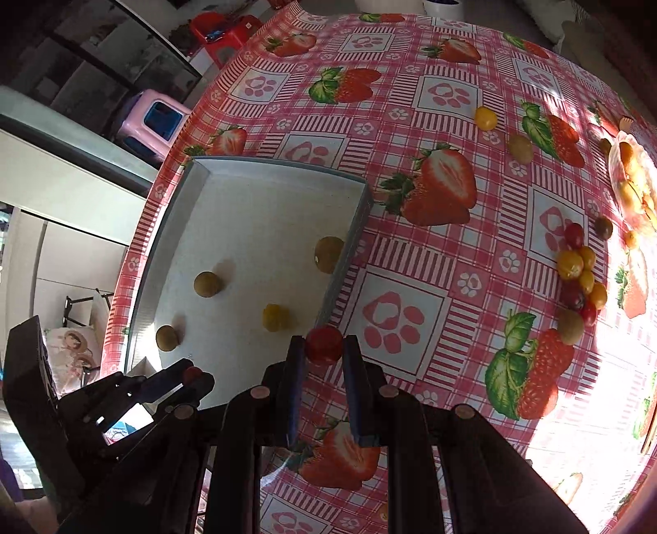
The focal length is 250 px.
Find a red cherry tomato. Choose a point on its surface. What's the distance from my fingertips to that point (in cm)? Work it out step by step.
Where the fingertips would meet: at (324, 350), depth ≈ 12.9 cm
Red cherry tomato: at (322, 341), depth ≈ 12.1 cm
Forward = object depth - fingertip depth = 12.1 - 12.9 = -0.8 cm
Right of the fingertips ≈ -0.1 cm
Down from the fingertips ≈ -0.6 cm
Straight-line distance = sqrt(forward^2 + right^2 + down^2) = sqrt((-0.8)^2 + (-0.1)^2 + (-0.6)^2) = 1.0 cm
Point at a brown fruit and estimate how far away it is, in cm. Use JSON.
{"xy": [167, 341], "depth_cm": 22.1}
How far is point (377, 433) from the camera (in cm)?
6.7
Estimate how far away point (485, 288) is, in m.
0.159
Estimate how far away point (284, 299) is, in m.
0.206
